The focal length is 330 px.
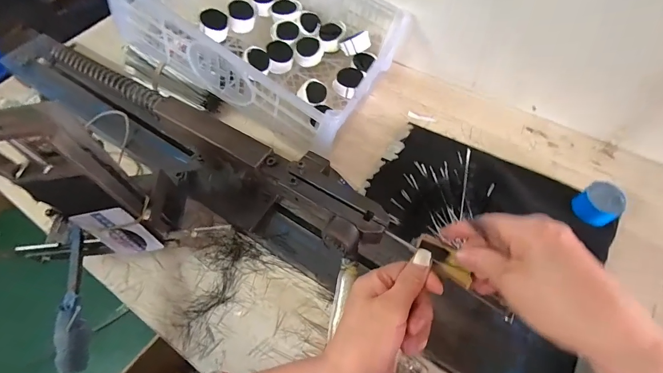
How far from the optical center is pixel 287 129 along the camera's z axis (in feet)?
1.709

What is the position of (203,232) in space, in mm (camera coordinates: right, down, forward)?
(-156, 56, 407)

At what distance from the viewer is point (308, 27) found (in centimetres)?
59.8

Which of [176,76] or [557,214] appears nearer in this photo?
[557,214]

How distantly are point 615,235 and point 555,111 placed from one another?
21.2cm

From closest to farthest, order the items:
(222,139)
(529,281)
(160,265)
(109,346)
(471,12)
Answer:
(529,281)
(222,139)
(160,265)
(471,12)
(109,346)

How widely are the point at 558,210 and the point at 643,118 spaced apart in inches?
7.68

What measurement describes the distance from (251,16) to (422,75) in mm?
329

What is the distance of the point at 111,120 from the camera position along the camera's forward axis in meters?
0.568

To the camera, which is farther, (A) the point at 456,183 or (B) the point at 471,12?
(B) the point at 471,12

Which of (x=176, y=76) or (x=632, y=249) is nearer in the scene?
(x=632, y=249)

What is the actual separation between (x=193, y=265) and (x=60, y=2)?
1.798 metres

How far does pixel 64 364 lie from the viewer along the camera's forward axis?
331 millimetres

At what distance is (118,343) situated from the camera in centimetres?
112.7

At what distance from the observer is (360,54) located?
594 millimetres

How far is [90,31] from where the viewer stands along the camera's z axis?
0.699m

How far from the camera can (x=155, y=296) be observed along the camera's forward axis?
44.3 cm

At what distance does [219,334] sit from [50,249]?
0.745ft

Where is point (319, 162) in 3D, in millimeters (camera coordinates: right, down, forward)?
(-12, -25, 348)

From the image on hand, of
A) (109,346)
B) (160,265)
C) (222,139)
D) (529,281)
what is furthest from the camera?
(109,346)

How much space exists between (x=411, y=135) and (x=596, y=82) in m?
0.275

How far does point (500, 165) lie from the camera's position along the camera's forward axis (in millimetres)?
508

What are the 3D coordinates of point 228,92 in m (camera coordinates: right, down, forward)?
(-0.161, -0.147, 0.525)
